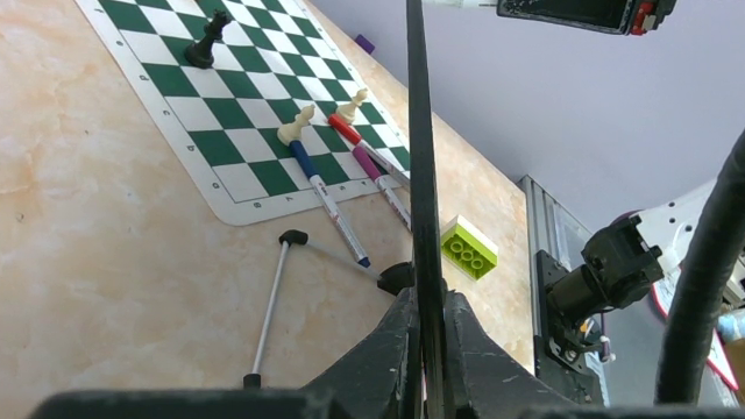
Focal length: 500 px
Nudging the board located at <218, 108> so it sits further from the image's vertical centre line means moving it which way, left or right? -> left
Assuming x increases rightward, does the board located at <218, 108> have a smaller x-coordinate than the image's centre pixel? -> yes
